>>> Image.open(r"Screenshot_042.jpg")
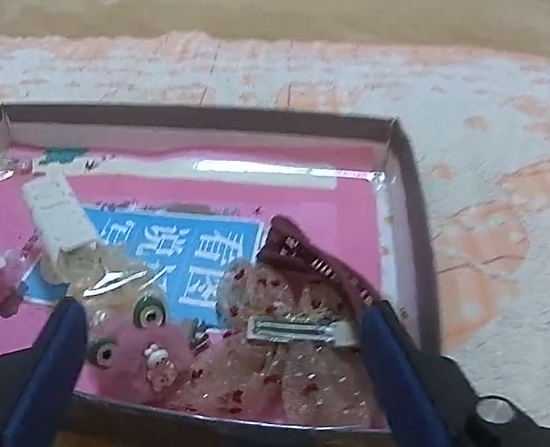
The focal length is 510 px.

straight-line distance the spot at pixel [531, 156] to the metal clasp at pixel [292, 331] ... 10.2 inches
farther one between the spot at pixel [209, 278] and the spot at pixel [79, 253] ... the spot at pixel [209, 278]
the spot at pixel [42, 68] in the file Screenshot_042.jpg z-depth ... 20.6 inches
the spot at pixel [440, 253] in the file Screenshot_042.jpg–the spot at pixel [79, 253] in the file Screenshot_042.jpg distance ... 7.5 inches
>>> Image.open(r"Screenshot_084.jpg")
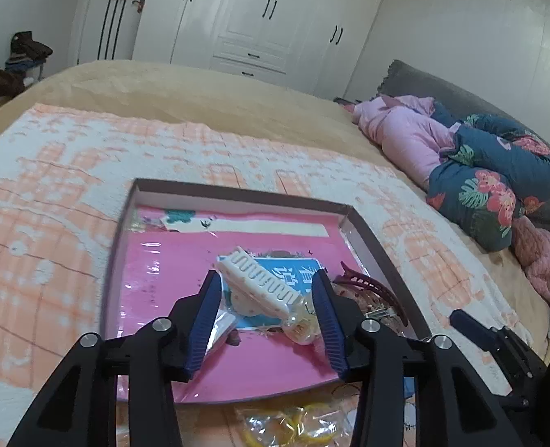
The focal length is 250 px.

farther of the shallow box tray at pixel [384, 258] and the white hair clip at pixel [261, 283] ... the shallow box tray
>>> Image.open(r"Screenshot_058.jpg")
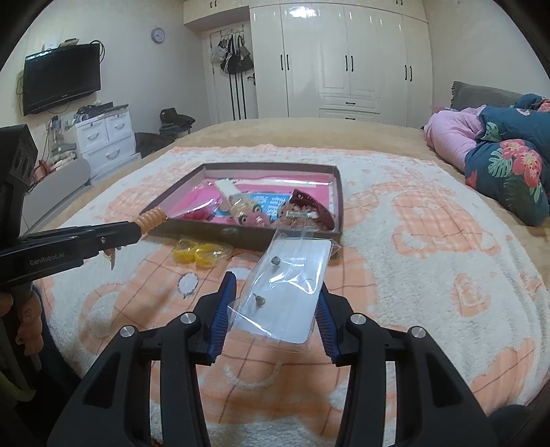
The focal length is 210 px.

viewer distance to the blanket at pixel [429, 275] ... 7.7 inches
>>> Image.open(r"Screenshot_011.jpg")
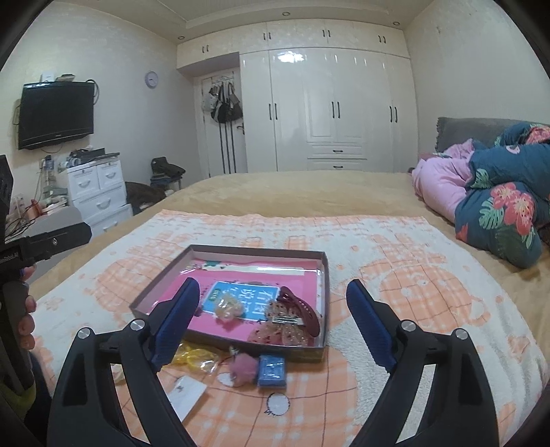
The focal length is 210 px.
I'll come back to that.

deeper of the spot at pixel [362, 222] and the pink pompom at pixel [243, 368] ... the spot at pixel [362, 222]
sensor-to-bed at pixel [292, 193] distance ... 40.8 inches
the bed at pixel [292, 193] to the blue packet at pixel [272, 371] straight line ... 35.7 inches
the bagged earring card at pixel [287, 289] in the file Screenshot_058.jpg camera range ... 4.1 inches
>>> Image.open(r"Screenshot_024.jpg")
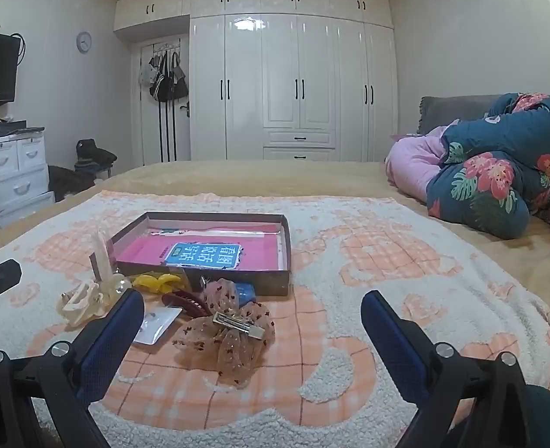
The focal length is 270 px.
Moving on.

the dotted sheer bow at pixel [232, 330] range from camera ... 8.8 inches
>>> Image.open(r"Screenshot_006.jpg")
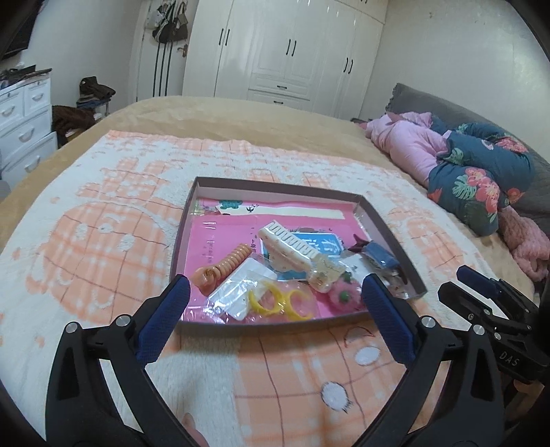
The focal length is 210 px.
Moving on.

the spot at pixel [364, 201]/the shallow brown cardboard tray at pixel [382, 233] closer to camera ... the shallow brown cardboard tray at pixel [382, 233]
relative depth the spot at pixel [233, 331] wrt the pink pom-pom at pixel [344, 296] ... -1.9 inches
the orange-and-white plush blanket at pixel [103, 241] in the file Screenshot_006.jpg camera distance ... 8.2 inches
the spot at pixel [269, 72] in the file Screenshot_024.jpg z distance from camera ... 100.7 inches
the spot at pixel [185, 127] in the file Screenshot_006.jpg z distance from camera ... 24.8 inches
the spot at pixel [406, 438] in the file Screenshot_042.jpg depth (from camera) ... 3.4 inches
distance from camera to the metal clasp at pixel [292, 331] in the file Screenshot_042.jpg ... 7.7 inches
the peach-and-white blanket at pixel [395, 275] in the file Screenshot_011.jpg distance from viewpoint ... 14.2 inches
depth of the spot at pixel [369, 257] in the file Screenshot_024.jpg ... 17.6 inches
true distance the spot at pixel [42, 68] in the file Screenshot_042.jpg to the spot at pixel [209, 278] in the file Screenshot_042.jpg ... 16.2 inches
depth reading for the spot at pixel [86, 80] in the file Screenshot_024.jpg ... 76.0 inches
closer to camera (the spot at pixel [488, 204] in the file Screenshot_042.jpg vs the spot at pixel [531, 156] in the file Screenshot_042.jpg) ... the spot at pixel [488, 204] in the file Screenshot_042.jpg
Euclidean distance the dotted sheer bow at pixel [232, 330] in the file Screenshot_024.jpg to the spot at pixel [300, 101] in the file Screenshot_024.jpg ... 112.3 inches
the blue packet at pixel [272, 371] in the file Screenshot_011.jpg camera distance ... 7.8 inches
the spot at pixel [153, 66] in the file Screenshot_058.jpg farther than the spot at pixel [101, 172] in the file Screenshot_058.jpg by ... 20.8 inches
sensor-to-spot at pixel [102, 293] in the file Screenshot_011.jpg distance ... 13.2 inches
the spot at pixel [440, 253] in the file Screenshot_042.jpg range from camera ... 10.7 inches
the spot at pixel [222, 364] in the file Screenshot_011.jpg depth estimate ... 8.9 inches
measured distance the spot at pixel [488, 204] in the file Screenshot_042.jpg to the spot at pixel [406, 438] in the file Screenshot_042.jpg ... 9.8 inches
